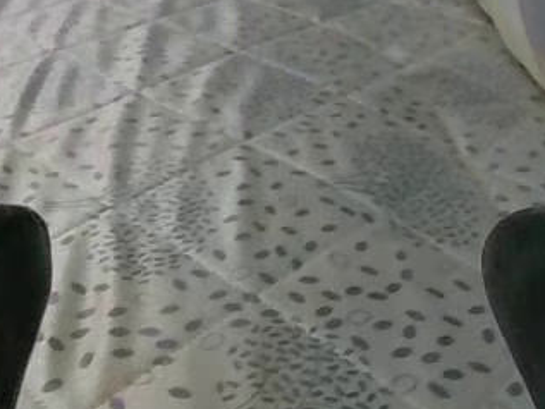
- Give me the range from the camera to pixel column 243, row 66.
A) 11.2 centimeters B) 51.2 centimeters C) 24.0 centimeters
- B)
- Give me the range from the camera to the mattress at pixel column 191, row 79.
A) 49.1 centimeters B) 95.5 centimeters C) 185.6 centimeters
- A)
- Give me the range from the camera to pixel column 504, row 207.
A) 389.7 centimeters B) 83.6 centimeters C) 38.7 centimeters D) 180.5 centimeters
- C)
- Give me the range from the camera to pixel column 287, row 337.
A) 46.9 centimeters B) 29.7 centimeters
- B)
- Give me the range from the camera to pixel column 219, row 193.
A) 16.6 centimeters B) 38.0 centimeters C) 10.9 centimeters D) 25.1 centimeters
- B)
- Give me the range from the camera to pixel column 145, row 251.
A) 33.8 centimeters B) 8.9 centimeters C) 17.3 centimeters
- A)
